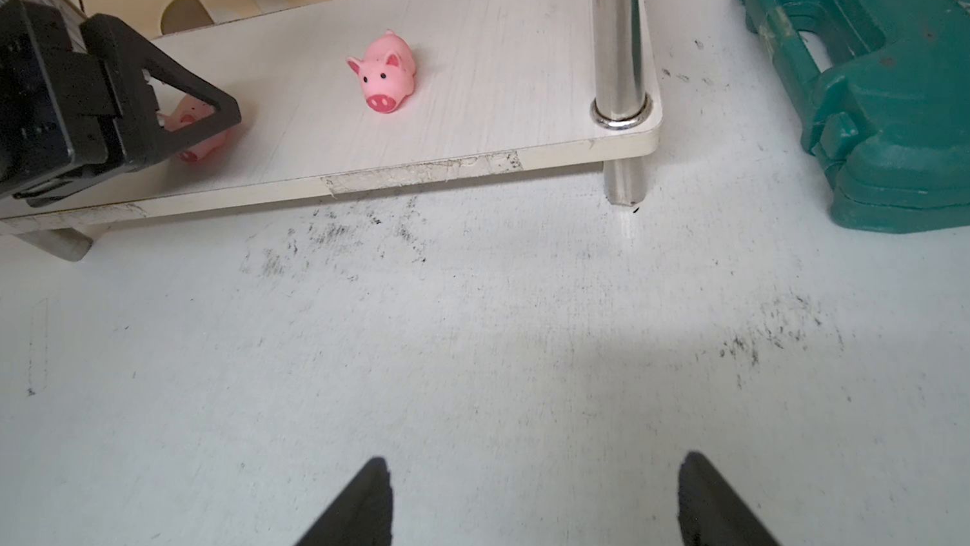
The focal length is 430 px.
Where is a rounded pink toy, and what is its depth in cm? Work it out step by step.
Pixel: (388, 67)
Edges: (362, 90), (412, 55)
Size in pixels = √((412 − 362)² + (90 − 55)²) = 61 px
True size ≈ 3.8 cm
Depth = focal length × true size ÷ size in pixels = 430 × 3.8 ÷ 61 = 26.8 cm
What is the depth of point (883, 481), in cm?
17.6
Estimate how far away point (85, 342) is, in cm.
33.0
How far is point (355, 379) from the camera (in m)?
0.26
